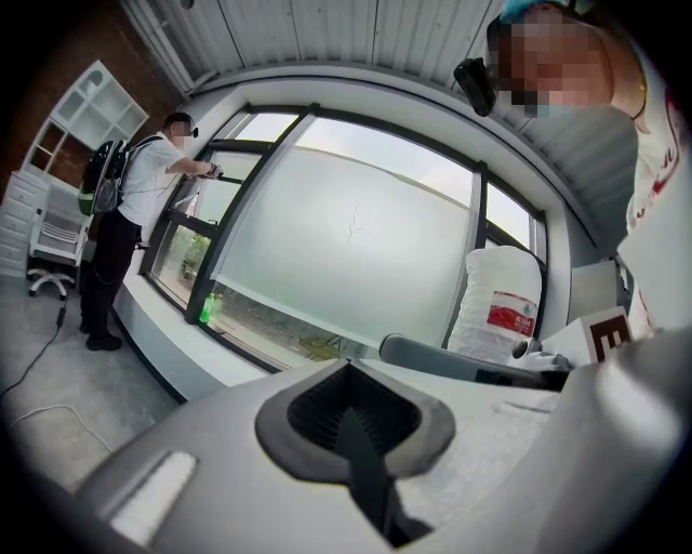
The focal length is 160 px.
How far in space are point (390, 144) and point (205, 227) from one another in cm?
157.5

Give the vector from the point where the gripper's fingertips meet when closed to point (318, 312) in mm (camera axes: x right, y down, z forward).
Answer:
(-178, 153, 835)

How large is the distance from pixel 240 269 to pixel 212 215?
60.0 cm

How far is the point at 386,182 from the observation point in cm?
103.4

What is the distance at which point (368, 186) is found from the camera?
1030mm

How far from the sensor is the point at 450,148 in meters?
1.06

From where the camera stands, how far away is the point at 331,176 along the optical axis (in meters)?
1.04

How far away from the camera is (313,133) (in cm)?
112.7

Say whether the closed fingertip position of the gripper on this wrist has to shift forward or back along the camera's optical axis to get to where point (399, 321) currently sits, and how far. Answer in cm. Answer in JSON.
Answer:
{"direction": "forward", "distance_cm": 82.5}

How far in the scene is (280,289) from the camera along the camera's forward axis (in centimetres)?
95.9

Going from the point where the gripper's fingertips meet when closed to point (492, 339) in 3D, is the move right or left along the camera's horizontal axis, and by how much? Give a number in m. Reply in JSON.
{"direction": "right", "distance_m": 0.369}

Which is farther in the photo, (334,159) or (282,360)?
(334,159)

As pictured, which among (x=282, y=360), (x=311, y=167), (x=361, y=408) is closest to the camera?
(x=361, y=408)

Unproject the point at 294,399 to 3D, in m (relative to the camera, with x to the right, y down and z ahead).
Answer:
(-0.026, 0.060, 0.067)

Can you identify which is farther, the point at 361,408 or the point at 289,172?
the point at 289,172

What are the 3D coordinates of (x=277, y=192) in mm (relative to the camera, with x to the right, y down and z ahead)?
(-493, -602, 1031)

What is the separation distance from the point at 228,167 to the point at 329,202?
1.05 m

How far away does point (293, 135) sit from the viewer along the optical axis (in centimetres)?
104.7

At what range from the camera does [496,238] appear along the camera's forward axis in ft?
3.11

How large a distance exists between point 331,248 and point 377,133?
3.658ft

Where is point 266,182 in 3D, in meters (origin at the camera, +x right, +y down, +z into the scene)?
(-0.595, -0.702, 1.040)

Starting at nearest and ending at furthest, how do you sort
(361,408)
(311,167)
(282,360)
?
(361,408), (282,360), (311,167)

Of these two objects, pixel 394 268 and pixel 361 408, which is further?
pixel 394 268

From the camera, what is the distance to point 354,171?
1045 millimetres

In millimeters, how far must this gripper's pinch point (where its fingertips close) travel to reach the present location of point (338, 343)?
903

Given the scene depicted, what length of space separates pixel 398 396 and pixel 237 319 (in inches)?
46.90

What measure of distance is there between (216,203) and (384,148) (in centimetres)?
143.1
